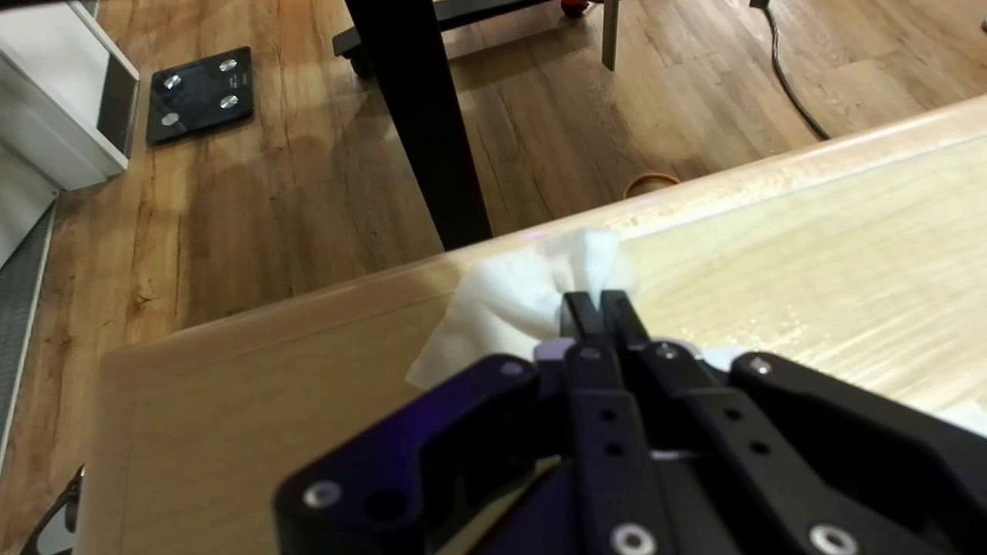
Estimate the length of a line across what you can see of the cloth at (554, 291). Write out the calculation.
True span ≈ 6.9 cm
Edge pixels: (429, 339), (631, 263)
Span in pixels = √((631 − 429)² + (339 − 263)²) = 216 px
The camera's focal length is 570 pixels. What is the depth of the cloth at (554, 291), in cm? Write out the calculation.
Depth = focal length × true span ÷ span in pixels = 570 × 6.9 ÷ 216 = 18.2 cm
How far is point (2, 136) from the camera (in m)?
1.241
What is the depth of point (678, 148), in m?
1.197
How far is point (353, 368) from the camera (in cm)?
18.4
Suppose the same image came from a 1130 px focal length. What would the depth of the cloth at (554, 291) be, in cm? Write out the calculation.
Depth = focal length × true span ÷ span in pixels = 1130 × 6.9 ÷ 216 = 36.1 cm
